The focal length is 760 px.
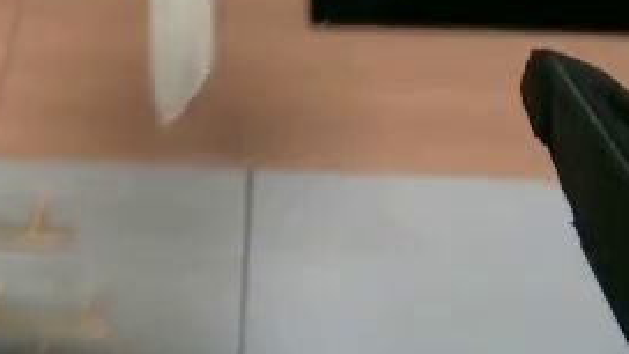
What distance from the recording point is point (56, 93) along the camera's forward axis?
45.2 cm

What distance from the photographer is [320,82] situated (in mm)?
483

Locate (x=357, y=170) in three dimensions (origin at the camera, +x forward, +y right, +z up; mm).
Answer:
(468, 23, 5)

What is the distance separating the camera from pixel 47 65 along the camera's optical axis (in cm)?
45.9

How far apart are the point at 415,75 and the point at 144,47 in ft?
0.57

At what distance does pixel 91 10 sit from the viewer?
47.9 centimetres

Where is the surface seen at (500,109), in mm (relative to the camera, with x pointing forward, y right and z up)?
(491, 112, 43)

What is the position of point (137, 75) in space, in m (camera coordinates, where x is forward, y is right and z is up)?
(0.465, -0.113, 0.064)

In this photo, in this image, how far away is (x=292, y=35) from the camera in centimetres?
49.3

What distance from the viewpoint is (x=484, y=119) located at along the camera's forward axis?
0.49 m

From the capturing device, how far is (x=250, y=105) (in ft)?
1.55

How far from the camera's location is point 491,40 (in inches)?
19.98

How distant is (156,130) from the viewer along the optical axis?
17.96 inches
